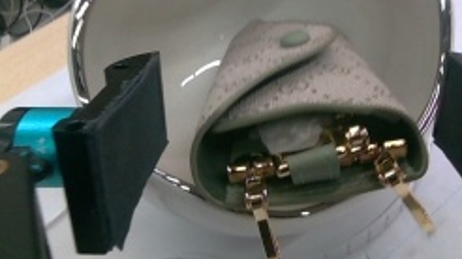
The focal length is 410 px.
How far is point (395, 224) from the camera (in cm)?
17.8
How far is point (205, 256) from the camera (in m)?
0.17
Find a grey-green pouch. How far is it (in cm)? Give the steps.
Location: (295, 83)
Edge pixels: (201, 115), (406, 115)
Size in pixels = 406 − 201 = 205 px
True size ≈ 5.5 cm
Distance from the camera = focal length × true size / size in pixels = 410 × 5.5 / 205 = 11.0 cm
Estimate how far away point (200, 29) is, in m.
0.19
